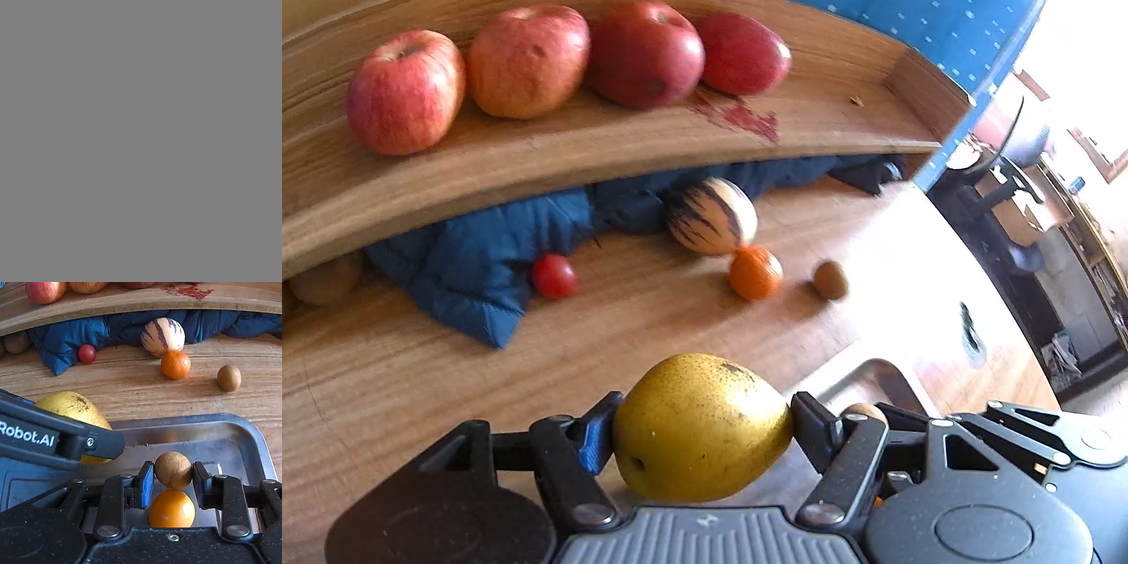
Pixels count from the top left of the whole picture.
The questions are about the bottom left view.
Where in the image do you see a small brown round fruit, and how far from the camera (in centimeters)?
[173,471], 13.4 centimeters

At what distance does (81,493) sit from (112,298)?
0.800 ft

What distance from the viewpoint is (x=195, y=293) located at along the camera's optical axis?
236 millimetres

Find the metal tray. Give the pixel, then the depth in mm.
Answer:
[242,435], 186 mm

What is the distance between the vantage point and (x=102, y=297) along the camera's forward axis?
25.1 cm

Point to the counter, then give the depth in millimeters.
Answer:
[274,388], 221 millimeters

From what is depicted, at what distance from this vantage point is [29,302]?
0.285 metres

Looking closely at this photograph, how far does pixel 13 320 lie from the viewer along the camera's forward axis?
0.260 metres

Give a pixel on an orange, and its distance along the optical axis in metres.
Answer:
(171, 509), 0.141 metres

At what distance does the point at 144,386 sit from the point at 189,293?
13.0cm

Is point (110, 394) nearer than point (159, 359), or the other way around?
point (110, 394)

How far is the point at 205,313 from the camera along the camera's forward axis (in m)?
0.249

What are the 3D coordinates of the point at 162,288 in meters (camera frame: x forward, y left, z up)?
(0.249, -0.023, 0.175)

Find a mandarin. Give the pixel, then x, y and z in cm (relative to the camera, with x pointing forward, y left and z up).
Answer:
[175,364], at (22.8, -3.6, 6.2)

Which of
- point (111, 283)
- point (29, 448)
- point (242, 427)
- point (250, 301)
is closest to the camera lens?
point (29, 448)

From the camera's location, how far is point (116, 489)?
8.6 centimetres

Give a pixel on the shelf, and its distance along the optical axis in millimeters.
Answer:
(259,296), 226 millimeters

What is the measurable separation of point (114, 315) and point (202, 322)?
0.113 metres

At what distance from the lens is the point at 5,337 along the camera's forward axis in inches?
11.42

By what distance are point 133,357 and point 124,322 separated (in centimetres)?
4.8

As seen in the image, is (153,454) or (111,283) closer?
(153,454)

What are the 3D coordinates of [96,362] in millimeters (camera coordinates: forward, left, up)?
(277, 59, 77)

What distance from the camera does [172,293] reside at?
0.782 feet
